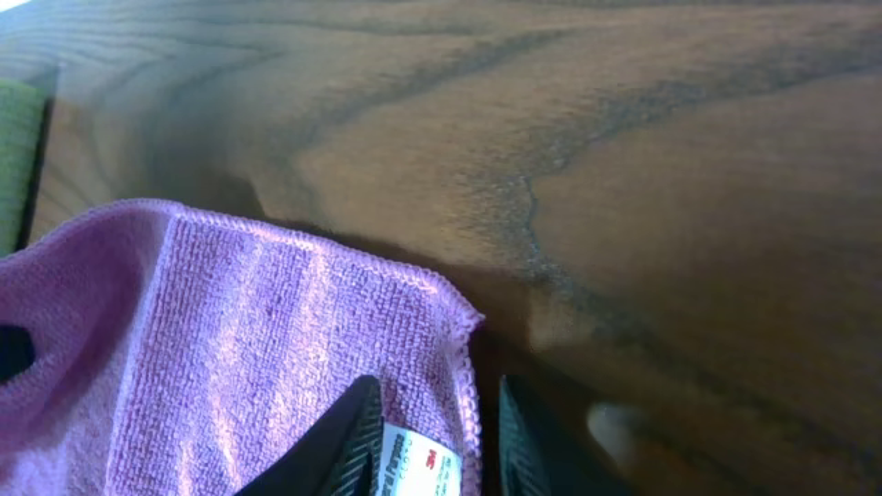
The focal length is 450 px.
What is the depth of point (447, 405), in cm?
10.6
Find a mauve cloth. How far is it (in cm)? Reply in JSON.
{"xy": [210, 318], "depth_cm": 15.2}
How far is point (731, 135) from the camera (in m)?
0.085
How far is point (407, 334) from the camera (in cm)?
11.4
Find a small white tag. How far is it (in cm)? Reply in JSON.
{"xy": [421, 467], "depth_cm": 10.6}
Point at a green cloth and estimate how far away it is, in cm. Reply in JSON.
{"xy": [19, 145], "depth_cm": 30.0}
